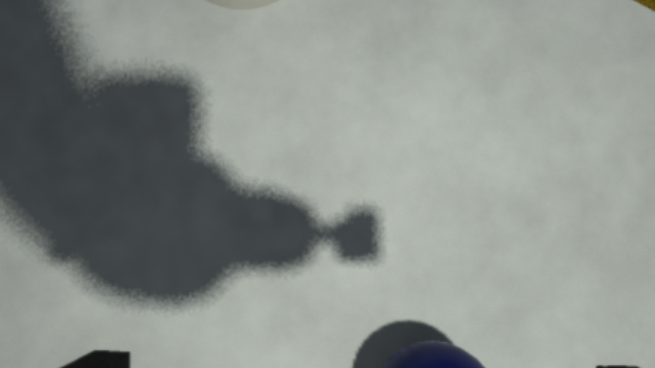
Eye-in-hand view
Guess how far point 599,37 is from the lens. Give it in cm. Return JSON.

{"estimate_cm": 31.9}

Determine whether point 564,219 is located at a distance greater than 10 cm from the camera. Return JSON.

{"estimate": true}

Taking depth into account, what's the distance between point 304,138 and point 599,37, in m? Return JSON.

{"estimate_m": 0.208}

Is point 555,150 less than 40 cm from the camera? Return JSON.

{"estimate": true}

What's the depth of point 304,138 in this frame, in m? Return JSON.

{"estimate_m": 0.301}

